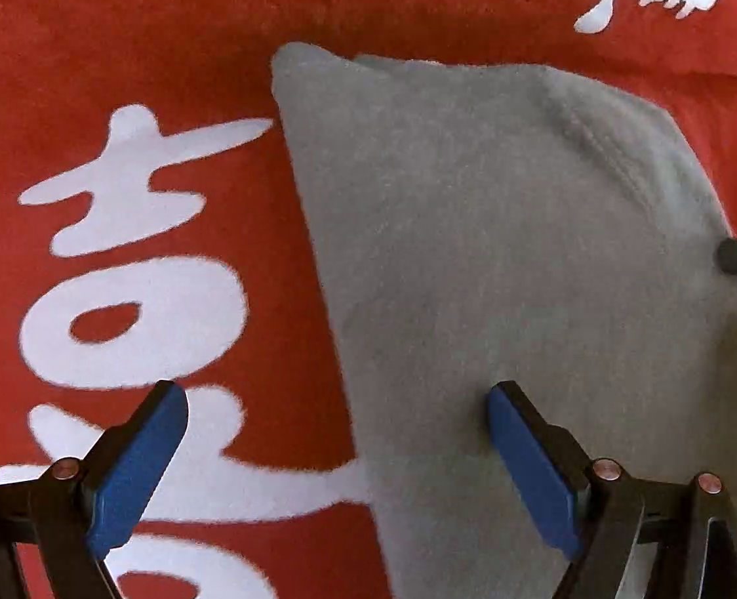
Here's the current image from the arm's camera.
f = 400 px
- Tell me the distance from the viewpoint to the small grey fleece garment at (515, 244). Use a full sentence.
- From the viewpoint of this photo, the small grey fleece garment at (515, 244) is 6.7 in away.
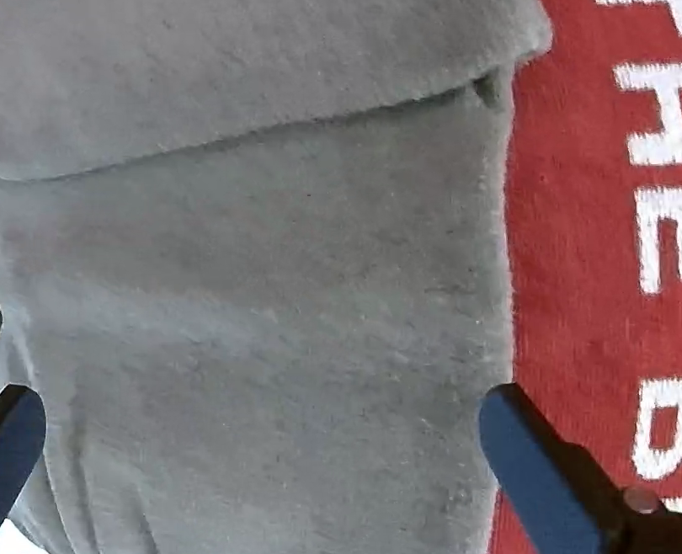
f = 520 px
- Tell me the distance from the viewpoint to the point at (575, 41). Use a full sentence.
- From the viewpoint of this photo, the point at (575, 41) is 5.2 in away.
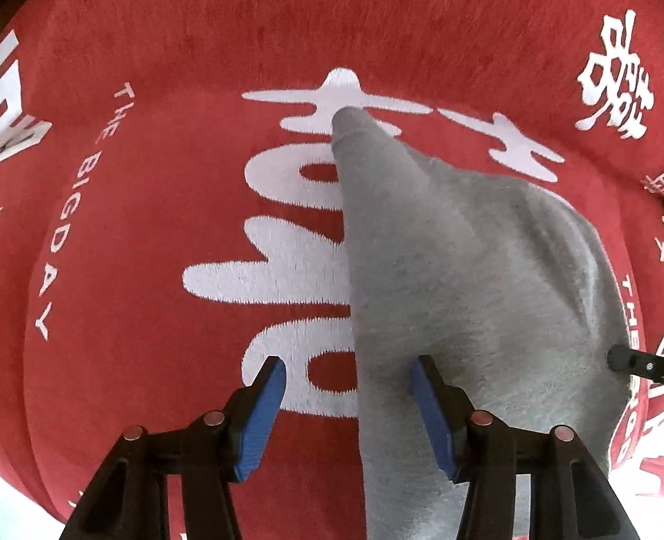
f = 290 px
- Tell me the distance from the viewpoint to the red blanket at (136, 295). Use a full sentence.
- From the viewpoint of this photo, the red blanket at (136, 295) is 6.8 in away.
